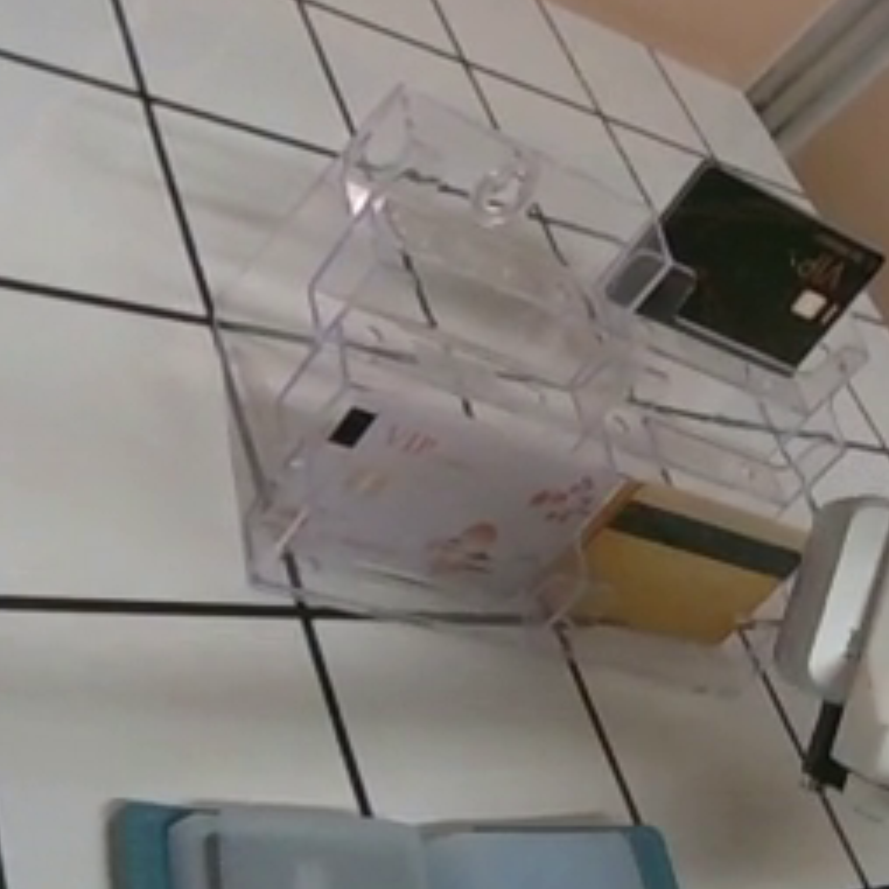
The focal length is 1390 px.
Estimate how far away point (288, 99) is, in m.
0.532
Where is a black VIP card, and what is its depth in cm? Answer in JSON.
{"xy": [775, 274], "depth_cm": 45.1}
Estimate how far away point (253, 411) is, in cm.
40.8
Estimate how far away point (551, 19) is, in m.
0.762
